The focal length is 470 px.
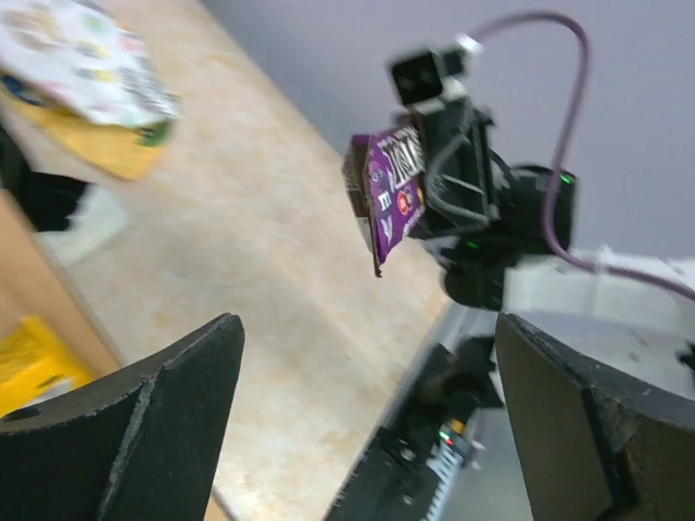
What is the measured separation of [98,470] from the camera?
7.0cm

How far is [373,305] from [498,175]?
0.35 meters

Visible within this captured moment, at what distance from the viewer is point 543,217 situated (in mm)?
384

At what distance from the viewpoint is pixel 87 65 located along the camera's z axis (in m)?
0.57

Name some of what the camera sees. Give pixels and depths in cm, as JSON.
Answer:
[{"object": "white cartoon-print cloth", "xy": [63, 53], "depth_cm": 56.1}]

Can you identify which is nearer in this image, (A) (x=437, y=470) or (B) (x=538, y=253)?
(B) (x=538, y=253)

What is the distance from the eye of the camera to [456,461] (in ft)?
2.09

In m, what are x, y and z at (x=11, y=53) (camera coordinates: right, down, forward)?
(-0.362, -0.223, 0.517)

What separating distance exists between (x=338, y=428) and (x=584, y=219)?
49.9 centimetres

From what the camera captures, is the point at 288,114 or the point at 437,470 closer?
the point at 437,470

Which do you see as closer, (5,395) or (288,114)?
(5,395)

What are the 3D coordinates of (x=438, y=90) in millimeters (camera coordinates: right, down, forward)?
(73, -136, 373)

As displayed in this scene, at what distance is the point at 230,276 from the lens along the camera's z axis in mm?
580

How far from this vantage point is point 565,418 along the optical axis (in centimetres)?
9.4

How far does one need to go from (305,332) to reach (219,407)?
1.581 ft

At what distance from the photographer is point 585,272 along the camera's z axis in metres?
0.41

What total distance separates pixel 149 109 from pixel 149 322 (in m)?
0.27

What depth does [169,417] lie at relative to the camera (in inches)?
3.71
